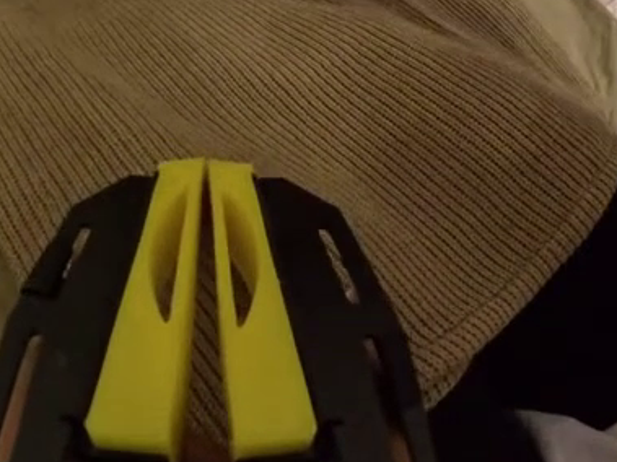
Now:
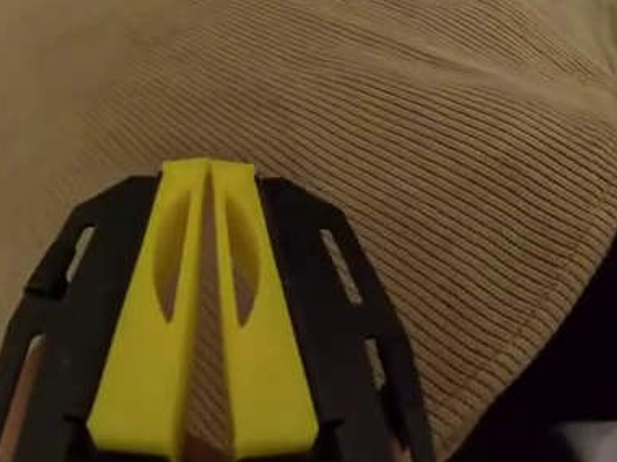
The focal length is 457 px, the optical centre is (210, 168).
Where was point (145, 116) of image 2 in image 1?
[139, 14]
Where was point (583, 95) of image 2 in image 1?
[574, 96]
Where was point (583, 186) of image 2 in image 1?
[571, 169]
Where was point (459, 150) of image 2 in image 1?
[458, 110]
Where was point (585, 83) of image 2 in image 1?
[575, 88]
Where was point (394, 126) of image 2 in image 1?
[396, 75]
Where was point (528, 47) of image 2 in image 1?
[526, 45]
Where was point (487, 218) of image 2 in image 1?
[479, 176]
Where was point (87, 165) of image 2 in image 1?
[68, 47]
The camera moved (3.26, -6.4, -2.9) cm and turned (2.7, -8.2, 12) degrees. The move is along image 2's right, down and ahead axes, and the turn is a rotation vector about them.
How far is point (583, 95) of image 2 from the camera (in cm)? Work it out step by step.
In image 1: (574, 96)
Lens distortion: too large to triangulate
Depth by eye ≈ 34.1 cm
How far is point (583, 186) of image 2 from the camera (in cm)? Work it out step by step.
In image 1: (571, 169)
Lens distortion: too large to triangulate
Depth by eye ≈ 28.1 cm
